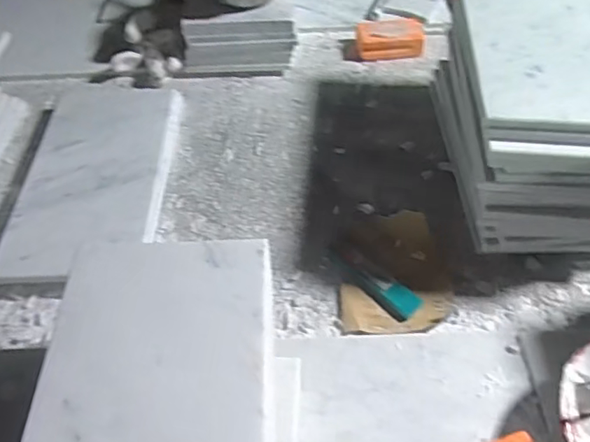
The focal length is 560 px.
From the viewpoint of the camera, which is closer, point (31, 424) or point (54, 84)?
point (31, 424)

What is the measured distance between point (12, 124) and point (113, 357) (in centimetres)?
50.4

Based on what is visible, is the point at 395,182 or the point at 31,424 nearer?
the point at 31,424

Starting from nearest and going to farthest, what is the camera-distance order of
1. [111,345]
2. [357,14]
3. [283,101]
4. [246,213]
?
[111,345] < [246,213] < [283,101] < [357,14]

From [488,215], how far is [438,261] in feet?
0.240

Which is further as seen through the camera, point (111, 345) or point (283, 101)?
point (283, 101)

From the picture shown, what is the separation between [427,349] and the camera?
51.3 cm

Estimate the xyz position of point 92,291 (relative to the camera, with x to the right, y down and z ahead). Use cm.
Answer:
(-15.1, 5.3, 42.0)

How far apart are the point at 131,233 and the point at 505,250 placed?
388mm

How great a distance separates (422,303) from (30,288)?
0.400m

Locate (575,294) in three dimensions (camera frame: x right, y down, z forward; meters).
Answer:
(0.282, 0.073, 0.559)

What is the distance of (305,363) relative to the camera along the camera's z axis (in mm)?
493

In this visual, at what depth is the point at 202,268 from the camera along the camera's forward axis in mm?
435

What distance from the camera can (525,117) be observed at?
47.3cm

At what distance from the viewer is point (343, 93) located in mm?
800

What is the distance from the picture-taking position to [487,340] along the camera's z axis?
518 millimetres

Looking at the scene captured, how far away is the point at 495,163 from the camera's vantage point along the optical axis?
0.488 m

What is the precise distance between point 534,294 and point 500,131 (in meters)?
0.185

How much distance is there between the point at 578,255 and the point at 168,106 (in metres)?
0.521

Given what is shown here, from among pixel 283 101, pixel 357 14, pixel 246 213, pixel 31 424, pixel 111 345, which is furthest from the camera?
pixel 357 14

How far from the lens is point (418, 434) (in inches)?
18.03

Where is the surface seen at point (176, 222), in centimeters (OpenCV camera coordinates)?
(-13.5, 0.2, 63.8)

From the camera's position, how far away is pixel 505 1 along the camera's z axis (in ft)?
1.983
